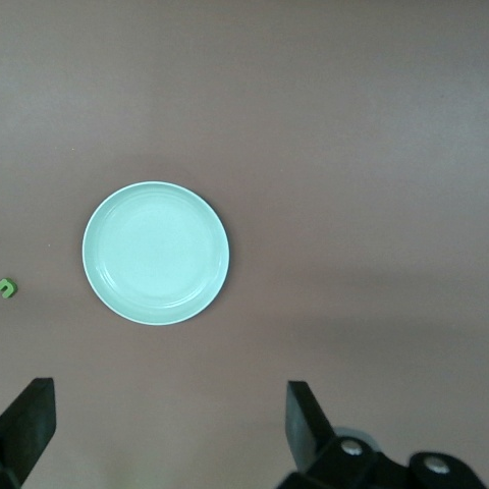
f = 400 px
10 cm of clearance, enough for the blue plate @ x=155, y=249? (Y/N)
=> N.
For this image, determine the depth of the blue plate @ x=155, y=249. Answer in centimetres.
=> 54.8 cm.
